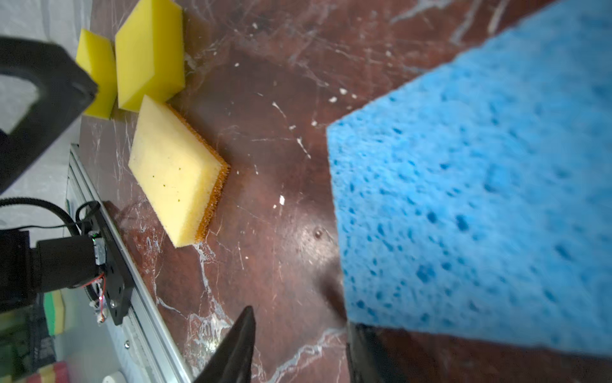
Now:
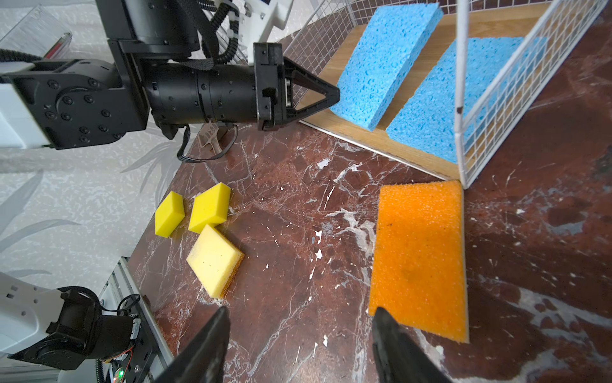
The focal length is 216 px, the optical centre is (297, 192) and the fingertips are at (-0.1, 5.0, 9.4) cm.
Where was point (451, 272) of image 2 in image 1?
out of view
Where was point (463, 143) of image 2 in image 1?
out of view
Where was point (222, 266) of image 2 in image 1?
[184, 192]
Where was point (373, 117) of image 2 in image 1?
out of view
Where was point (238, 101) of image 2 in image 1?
out of view
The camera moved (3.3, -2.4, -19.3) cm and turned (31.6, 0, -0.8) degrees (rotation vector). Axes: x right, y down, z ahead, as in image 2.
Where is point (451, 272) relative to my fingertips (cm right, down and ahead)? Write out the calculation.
Match in image 1: out of view, so can't triangulate
Estimated depth ~ 16.6 cm
Right of the camera ~ 11.9 cm
Down from the camera ~ 5.7 cm
Offset = (right, down, depth) - fingertips = (11.9, 5.7, 16.6) - (-0.1, 5.0, 9.4) = (12.0, 0.7, 7.2) cm
Would the fingertips close on that exact spot? no
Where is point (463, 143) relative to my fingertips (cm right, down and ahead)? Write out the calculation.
Match in image 1: out of view, so can't triangulate
Estimated depth ~ 15.2 cm
Right of the camera ~ 11.7 cm
Down from the camera ~ -3.2 cm
Offset = (right, down, depth) - fingertips = (11.7, -3.2, 15.2) - (-0.1, 5.0, 9.4) = (11.8, -8.2, 5.8) cm
Would the fingertips close on that exact spot? no
